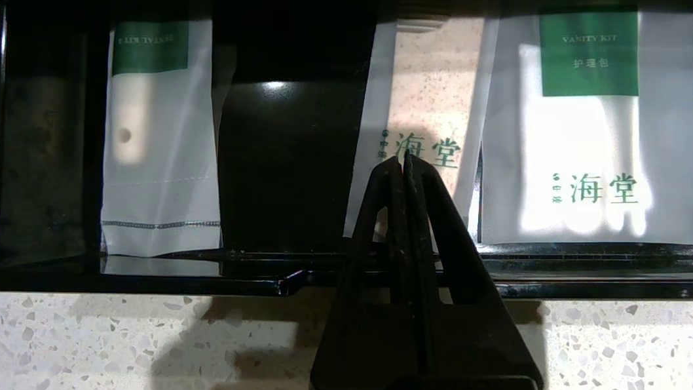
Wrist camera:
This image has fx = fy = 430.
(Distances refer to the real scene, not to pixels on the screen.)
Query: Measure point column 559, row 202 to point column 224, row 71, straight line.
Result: My estimate is 123 mm.
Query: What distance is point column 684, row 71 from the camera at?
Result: 138 mm or so.
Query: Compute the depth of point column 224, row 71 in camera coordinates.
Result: The camera is 154 mm from point column 224, row 71.
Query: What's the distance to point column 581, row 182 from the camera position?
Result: Approximately 135 mm.
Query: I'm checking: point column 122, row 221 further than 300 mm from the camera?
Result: nope
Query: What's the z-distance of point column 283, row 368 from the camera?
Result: Estimated at 151 mm.
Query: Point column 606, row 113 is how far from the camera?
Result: That's 137 mm.
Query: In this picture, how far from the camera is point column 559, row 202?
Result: Estimated at 135 mm.
